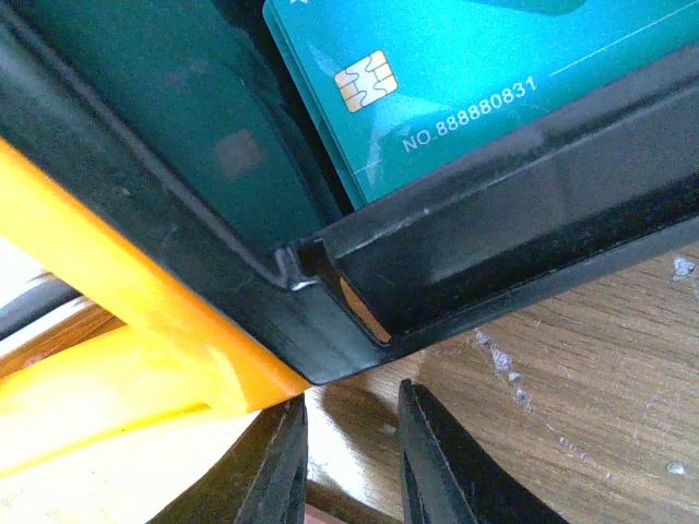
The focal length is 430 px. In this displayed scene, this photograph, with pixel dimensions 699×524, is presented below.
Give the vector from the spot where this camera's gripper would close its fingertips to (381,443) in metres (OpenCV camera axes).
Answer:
(0.007, 0.009, 0.004)

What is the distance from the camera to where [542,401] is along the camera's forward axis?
0.09 meters

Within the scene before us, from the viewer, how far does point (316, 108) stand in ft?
0.27

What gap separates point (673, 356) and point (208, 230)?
0.288 ft

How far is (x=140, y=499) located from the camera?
12.2cm

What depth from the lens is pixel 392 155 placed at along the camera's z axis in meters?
0.09

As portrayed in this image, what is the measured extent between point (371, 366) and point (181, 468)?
0.08 m

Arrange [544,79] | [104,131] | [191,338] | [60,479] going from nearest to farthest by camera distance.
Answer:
[104,131]
[191,338]
[544,79]
[60,479]

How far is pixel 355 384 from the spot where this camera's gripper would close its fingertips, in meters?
0.007

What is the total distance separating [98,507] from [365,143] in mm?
132

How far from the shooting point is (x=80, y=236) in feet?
0.15

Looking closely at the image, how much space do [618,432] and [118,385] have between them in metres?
0.09

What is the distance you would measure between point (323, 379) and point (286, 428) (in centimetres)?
1.4

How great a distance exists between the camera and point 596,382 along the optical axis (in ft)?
0.28

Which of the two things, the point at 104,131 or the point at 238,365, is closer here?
the point at 104,131

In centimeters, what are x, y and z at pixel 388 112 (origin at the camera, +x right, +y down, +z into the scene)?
(0.7, -2.9, 8.3)

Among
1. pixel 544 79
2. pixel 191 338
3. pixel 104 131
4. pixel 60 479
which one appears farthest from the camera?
pixel 60 479

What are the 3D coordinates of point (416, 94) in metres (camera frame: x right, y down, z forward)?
(0.012, -0.032, 0.081)

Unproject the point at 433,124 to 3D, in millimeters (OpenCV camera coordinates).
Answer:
(16, -27, 82)

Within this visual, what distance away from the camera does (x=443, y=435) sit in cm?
6.9

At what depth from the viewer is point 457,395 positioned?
0.309 ft

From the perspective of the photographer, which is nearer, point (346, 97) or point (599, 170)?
point (599, 170)

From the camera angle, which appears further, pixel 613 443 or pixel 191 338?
pixel 613 443

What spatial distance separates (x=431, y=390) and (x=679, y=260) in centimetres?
5.6

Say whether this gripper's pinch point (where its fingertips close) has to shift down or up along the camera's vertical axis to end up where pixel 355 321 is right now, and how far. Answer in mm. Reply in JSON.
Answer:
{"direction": "up", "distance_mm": 25}

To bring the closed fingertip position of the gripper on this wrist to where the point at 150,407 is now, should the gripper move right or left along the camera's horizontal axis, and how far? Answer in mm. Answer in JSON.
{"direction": "left", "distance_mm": 35}

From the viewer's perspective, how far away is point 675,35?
2.90 inches
